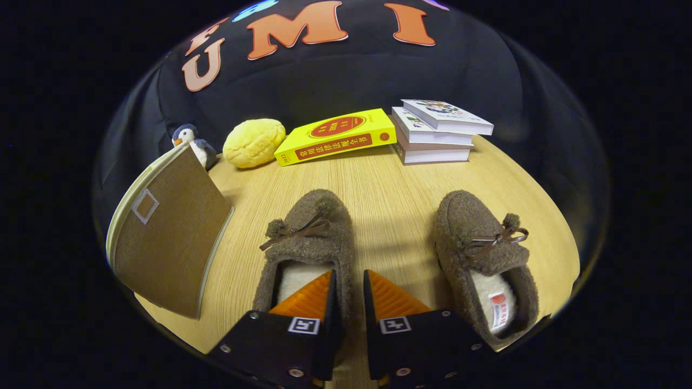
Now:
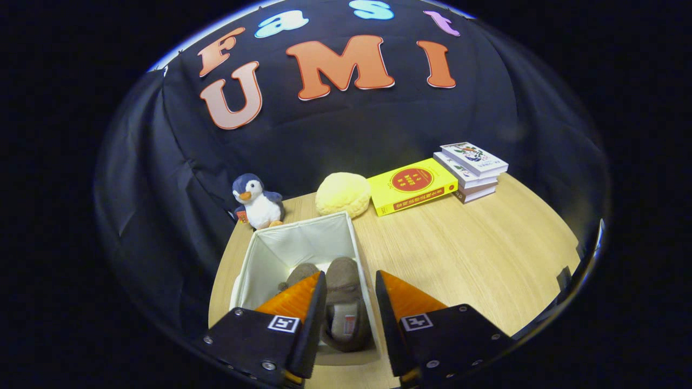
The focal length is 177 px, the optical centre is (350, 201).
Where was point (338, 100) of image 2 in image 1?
[284, 56]
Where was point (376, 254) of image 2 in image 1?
[244, 208]
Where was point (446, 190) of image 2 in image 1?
[376, 140]
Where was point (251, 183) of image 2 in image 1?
[184, 131]
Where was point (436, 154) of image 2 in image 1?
[393, 108]
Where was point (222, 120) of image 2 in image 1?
[192, 85]
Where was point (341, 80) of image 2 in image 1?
[289, 39]
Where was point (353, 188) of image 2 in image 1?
[255, 130]
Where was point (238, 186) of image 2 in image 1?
[175, 134]
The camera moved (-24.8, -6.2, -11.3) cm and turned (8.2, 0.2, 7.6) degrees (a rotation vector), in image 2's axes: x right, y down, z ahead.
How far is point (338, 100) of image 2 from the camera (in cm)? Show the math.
Same point in image 1: (284, 56)
Lens distortion: too large to triangulate
Depth ~ 53.7 cm
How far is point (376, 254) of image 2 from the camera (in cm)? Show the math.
Same point in image 1: (244, 208)
Lens distortion: too large to triangulate
Depth ~ 38.9 cm
